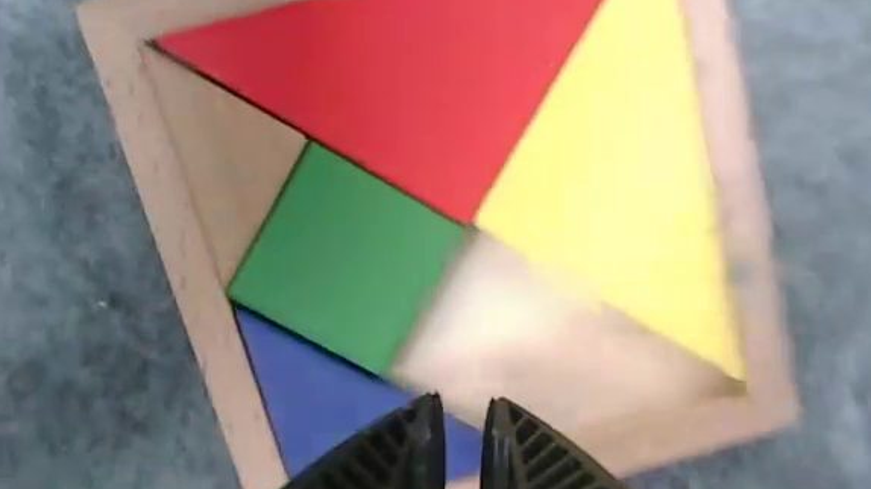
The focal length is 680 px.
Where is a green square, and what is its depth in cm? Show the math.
Pixel: (345, 257)
Edges: (269, 219), (427, 306)
Span in the image = √((427 − 269)² + (306 − 219)²) = 180 px
Physical span ≈ 3.5 cm
Depth = focal length × physical span ÷ span in the image = 680 × 3.5 ÷ 180 = 13.2 cm
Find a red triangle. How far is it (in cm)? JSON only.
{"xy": [405, 69], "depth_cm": 13.2}
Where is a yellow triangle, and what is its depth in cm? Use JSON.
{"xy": [616, 173], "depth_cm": 14.0}
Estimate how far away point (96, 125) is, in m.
0.139
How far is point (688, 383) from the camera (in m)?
0.154
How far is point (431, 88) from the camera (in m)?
0.133
